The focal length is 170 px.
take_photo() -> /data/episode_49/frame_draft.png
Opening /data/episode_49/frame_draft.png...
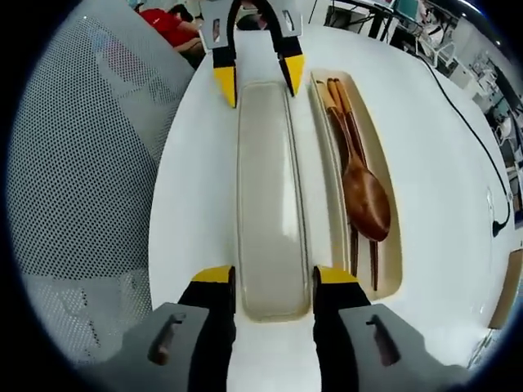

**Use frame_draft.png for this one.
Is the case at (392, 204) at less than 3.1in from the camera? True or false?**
False

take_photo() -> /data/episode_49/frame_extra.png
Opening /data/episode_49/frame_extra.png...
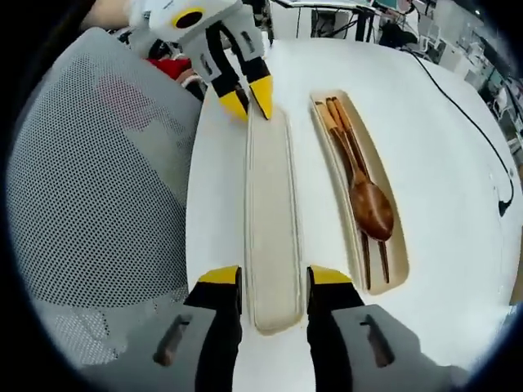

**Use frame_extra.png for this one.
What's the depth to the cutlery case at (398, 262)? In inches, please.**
~4.6in

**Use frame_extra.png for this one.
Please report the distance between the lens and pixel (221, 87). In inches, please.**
~6.0in

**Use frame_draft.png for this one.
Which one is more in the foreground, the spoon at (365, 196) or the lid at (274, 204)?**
The spoon

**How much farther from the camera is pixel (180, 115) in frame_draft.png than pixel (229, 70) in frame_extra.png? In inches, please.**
0.9in

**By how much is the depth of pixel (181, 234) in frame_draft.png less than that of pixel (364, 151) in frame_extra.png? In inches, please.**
1.5in

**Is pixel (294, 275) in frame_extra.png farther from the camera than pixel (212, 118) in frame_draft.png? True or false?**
False

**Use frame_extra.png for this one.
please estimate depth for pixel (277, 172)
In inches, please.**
~6.1in

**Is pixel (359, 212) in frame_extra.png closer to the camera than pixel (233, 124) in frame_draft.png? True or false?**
True

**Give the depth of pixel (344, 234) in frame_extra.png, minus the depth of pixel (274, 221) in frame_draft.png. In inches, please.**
0.8in

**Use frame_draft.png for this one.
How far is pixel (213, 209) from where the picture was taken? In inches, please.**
~5.4in

